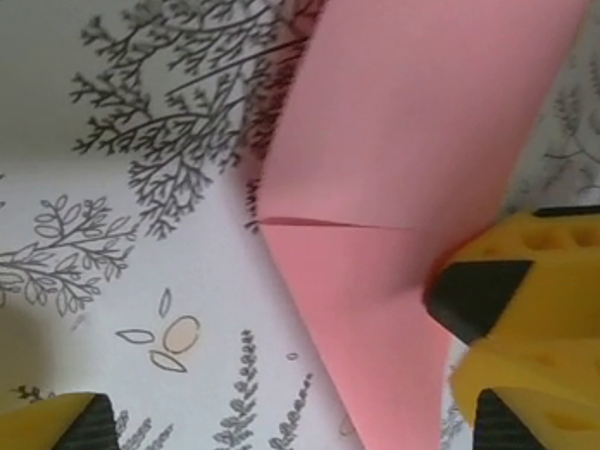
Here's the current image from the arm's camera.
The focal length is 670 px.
How long would a straight line from the surface at (362, 335) to the paper at pixel (466, 18) be? Approximately 0.072 meters
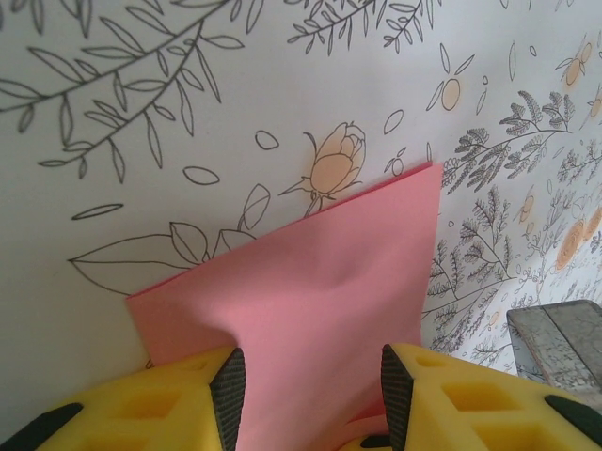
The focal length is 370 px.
How long would a straight line from the surface at (104, 405) to the paper at pixel (320, 283) be? Approximately 0.057 meters
